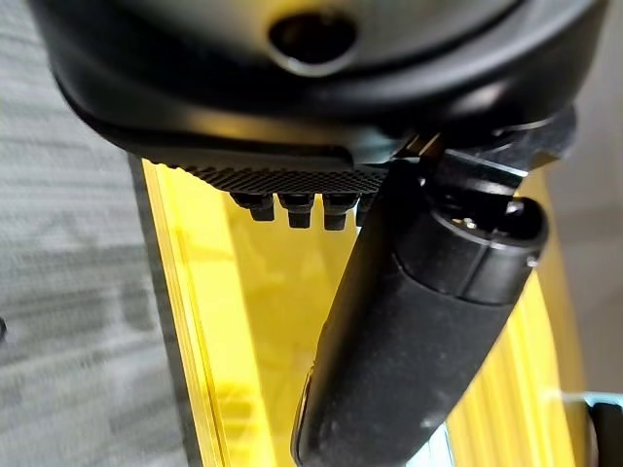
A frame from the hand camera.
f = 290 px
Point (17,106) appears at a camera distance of 482mm.
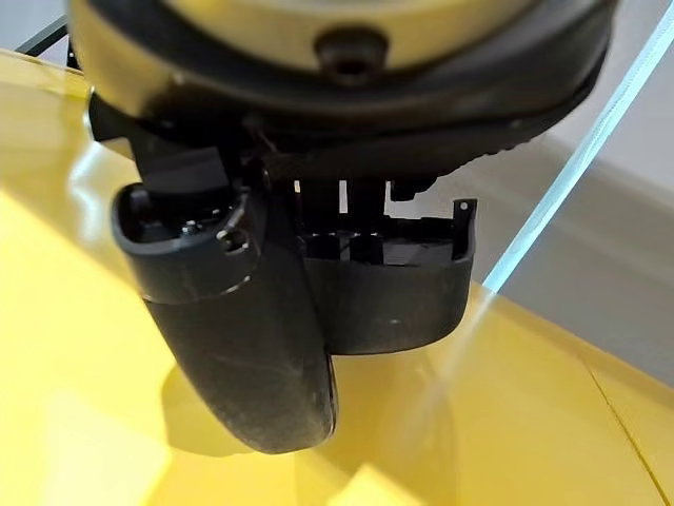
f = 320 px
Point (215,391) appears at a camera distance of 72mm.
